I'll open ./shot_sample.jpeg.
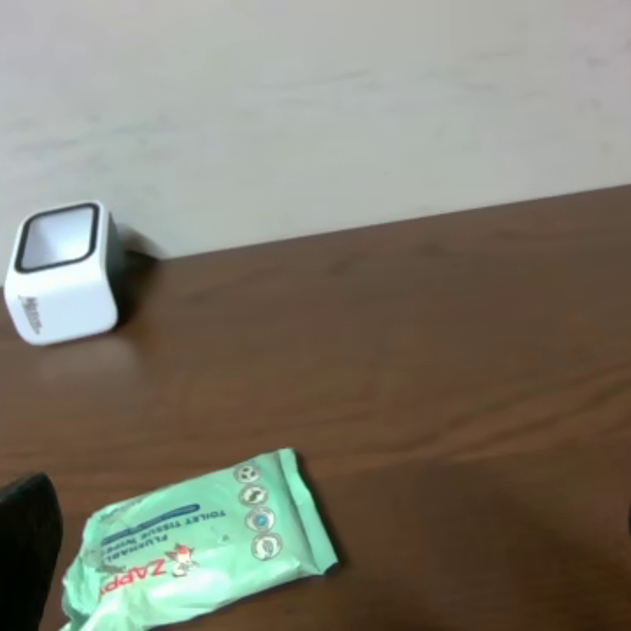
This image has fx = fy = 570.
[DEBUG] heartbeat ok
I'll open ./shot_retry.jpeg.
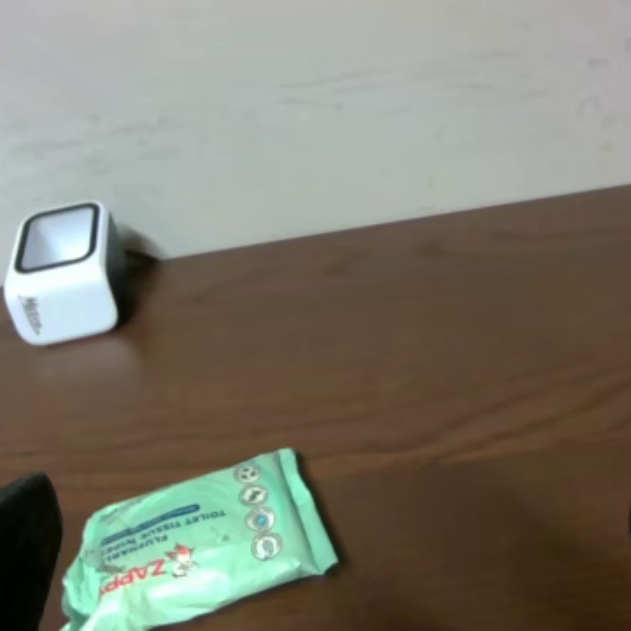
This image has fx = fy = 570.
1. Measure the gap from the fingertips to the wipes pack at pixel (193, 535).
7.7 in
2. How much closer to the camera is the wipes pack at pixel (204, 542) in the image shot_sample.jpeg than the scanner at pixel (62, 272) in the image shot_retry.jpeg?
8.2 in
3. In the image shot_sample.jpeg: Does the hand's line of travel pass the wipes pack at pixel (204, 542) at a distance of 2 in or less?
Nope
